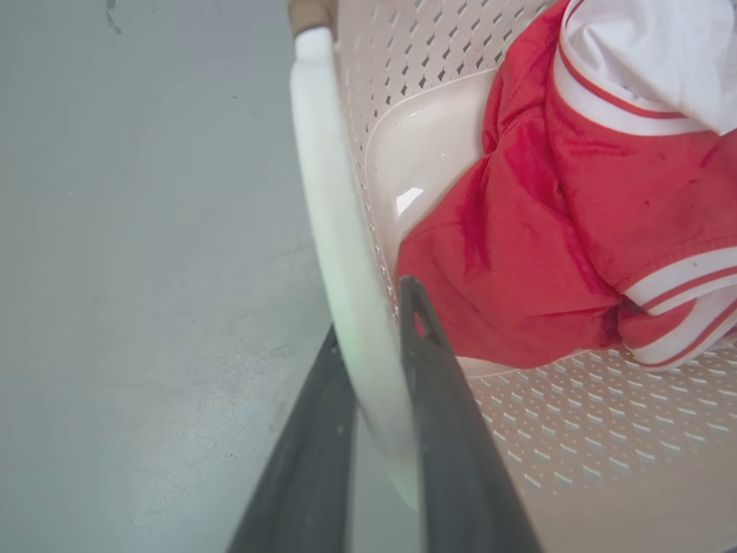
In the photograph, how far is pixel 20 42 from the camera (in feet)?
1.149

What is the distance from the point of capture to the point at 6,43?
351mm

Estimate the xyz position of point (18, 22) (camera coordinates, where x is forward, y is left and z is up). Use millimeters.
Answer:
(352, 336, 243)

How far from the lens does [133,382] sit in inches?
9.12

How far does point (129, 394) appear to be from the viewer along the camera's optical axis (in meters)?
0.232

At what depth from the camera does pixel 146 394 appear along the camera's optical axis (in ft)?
0.759

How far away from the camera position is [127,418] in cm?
23.3

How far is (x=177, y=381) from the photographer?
0.230 metres

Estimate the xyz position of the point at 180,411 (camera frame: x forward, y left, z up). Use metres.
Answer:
(0.230, 0.111, -0.080)

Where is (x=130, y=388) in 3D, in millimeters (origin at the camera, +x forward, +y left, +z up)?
(232, 141, -66)

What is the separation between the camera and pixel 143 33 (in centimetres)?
34.5

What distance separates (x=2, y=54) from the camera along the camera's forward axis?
35.0 cm
